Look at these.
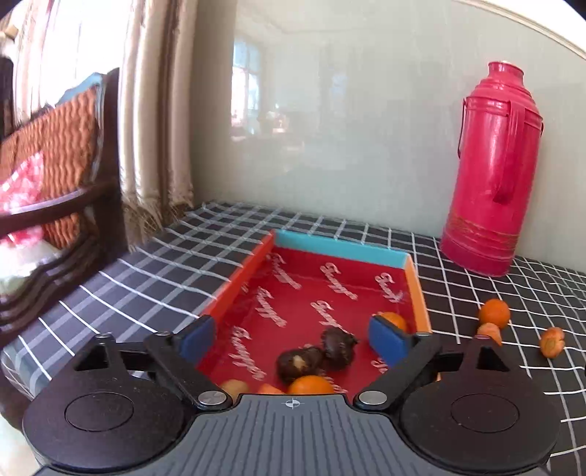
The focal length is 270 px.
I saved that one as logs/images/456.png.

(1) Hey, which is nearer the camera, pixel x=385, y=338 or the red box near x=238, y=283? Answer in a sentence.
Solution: Of the red box near x=238, y=283 and pixel x=385, y=338, the one nearer the lens is pixel x=385, y=338.
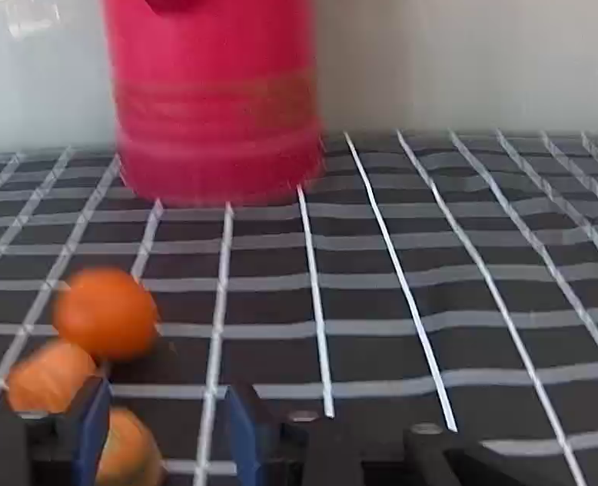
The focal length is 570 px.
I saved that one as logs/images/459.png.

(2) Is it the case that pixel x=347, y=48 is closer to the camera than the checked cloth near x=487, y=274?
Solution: no
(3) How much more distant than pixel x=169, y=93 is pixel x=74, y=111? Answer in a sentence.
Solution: How much farther pixel x=74, y=111 is than pixel x=169, y=93 from the camera: 133 mm.
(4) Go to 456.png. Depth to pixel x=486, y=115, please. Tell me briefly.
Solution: Pixel x=486, y=115 sits 293 mm from the camera.
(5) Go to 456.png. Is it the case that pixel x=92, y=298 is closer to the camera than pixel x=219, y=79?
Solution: yes
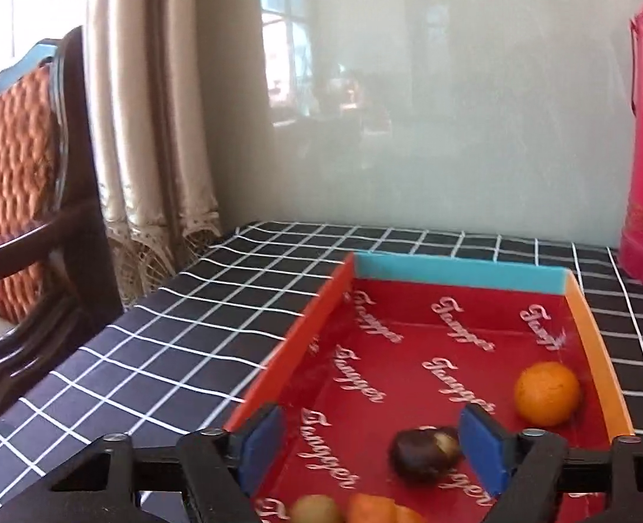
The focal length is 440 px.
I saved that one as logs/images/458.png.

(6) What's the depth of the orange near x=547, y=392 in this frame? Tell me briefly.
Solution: The depth at the orange near x=547, y=392 is 205 mm.
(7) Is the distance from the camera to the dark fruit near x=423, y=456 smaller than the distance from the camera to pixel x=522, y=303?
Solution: yes
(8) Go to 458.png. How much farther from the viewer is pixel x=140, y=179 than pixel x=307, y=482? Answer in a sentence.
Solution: The camera's distance to pixel x=140, y=179 is greater than its distance to pixel x=307, y=482 by 364 mm.
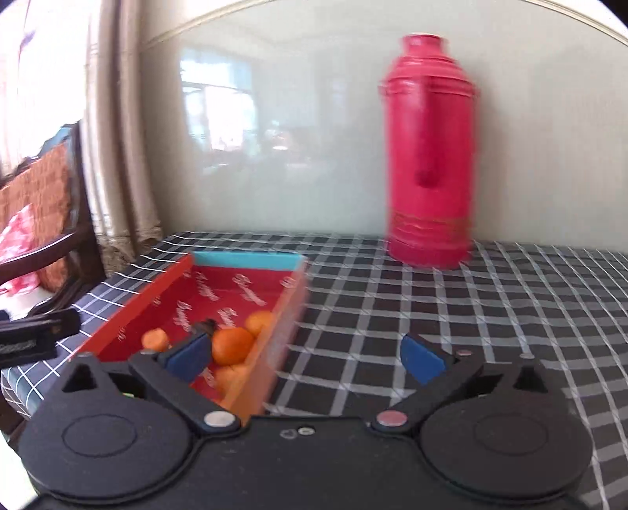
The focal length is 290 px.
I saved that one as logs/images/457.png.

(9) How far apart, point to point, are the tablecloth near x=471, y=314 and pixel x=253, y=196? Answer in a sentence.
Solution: Between the tablecloth near x=471, y=314 and pixel x=253, y=196, the distance is 494 mm.
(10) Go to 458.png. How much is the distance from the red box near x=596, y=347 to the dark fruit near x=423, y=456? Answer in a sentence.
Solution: In the real scene, the red box near x=596, y=347 and the dark fruit near x=423, y=456 are separated by 112 mm, point to point.
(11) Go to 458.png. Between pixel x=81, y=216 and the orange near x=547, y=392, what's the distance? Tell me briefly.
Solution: From pixel x=81, y=216 to the orange near x=547, y=392 it is 684 mm.
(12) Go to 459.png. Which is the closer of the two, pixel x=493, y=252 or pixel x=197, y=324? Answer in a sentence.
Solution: Checking pixel x=493, y=252 against pixel x=197, y=324, the one with less depth is pixel x=197, y=324.
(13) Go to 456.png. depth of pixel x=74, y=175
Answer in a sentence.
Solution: Relative to the camera, pixel x=74, y=175 sits at a depth of 553 mm.
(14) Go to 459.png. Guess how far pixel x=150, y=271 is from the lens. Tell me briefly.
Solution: The camera sees pixel x=150, y=271 at a depth of 295 mm.
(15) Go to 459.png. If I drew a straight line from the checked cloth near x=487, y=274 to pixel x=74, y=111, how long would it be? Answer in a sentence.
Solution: From the checked cloth near x=487, y=274 to pixel x=74, y=111 it is 369 mm.
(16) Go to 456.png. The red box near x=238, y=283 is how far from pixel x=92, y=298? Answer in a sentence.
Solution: A string stretched from pixel x=92, y=298 to the red box near x=238, y=283 would measure 202 mm.
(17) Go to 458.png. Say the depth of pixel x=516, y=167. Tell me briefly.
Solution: From the lens, pixel x=516, y=167 is about 503 mm away.
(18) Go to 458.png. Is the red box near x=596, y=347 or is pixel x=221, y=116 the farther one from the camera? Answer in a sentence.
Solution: Of the red box near x=596, y=347 and pixel x=221, y=116, the more distant from the viewpoint is pixel x=221, y=116.
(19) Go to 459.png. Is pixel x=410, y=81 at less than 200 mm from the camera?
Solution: no
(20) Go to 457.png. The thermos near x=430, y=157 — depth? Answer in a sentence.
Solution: The distance between the lens and the thermos near x=430, y=157 is 339 mm.
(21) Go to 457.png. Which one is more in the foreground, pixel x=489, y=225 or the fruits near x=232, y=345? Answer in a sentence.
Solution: For pixel x=489, y=225 versus the fruits near x=232, y=345, closer to the camera is the fruits near x=232, y=345.
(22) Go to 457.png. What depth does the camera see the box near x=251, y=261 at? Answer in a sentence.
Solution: From the look of it, the box near x=251, y=261 is 373 mm from the camera.
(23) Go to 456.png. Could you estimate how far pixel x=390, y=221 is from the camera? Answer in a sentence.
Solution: From where the picture was taken, pixel x=390, y=221 is about 542 mm away.
